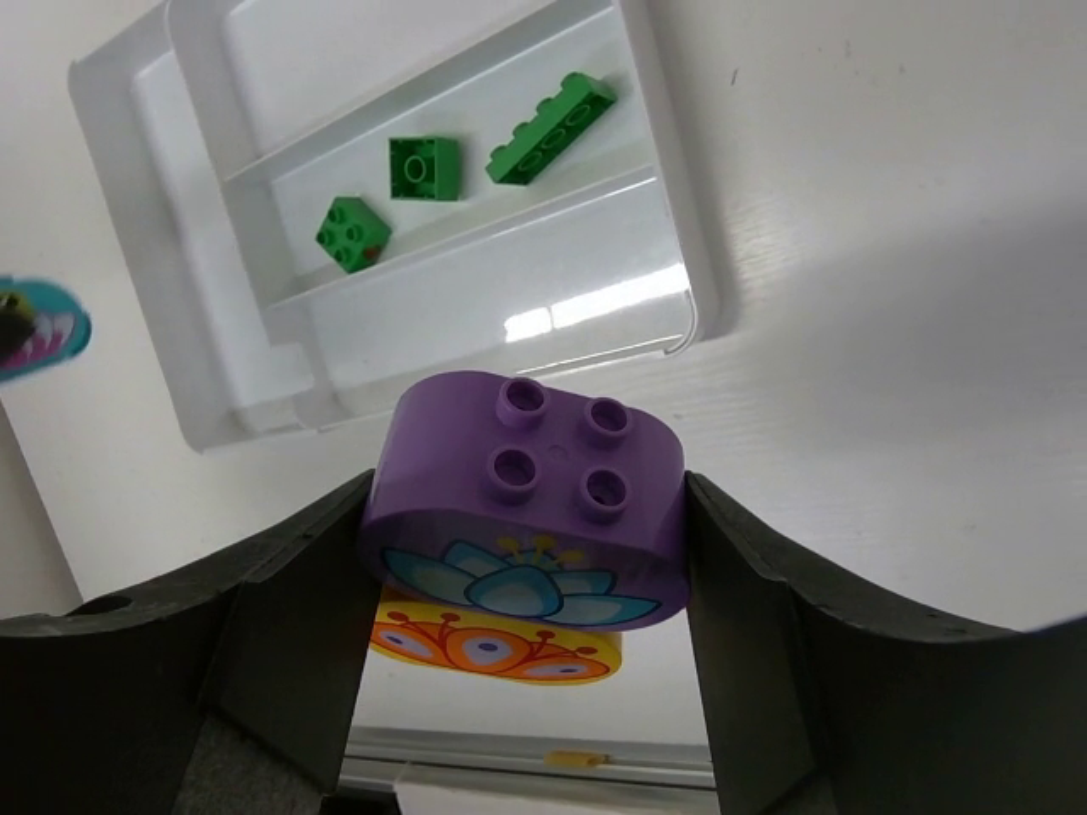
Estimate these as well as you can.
Prompt: Would a depth camera at this viewpoint give the purple brick at column 527, row 500 a greater depth reading than the small green brick at column 568, row 114? Return JSON.
Response: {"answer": "no"}

Prompt: Reading the picture downward from its upper edge, which comes last, the purple brick at column 527, row 500 or the small green brick at column 568, row 114? Return JSON.
Response: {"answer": "the purple brick"}

